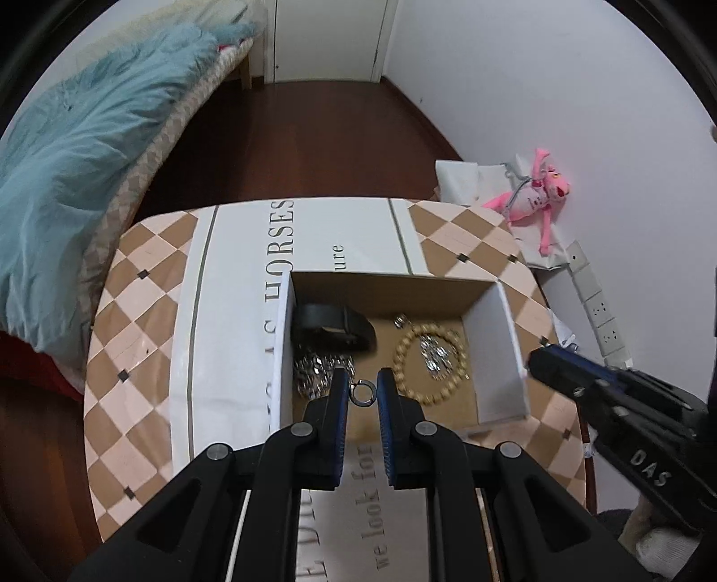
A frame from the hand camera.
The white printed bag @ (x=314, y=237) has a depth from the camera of 0.298 m.
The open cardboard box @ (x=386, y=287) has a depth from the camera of 0.217 m.
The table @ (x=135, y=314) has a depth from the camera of 0.223 m.
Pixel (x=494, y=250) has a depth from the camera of 0.334 m.
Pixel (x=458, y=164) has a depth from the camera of 0.826 m.
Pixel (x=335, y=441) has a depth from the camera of 0.079 m.
